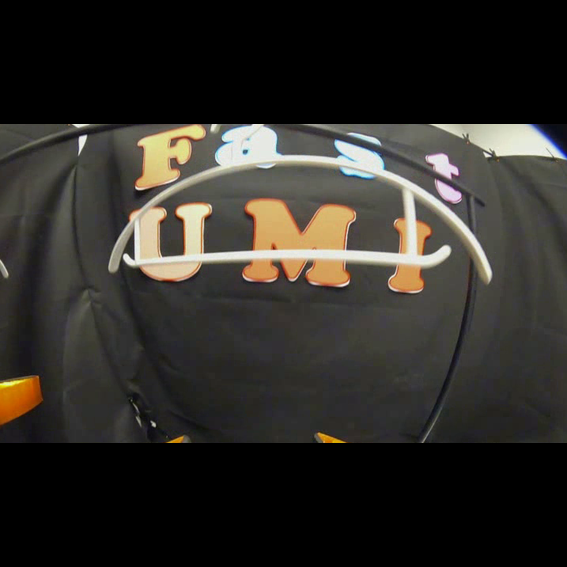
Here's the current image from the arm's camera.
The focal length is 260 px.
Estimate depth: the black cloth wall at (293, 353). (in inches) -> Approximately 36 inches
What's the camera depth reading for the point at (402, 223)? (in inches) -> Approximately 35 inches
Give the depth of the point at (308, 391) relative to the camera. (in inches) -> Approximately 37 inches
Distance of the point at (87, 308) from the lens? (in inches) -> Approximately 33 inches
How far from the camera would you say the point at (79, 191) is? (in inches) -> Approximately 31 inches
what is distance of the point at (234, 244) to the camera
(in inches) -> Approximately 34 inches
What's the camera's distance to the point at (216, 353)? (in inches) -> Approximately 37 inches
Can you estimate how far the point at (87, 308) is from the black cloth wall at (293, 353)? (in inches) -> Approximately 36 inches
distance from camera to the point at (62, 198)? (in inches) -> Approximately 28 inches
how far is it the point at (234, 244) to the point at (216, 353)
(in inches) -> Approximately 19 inches
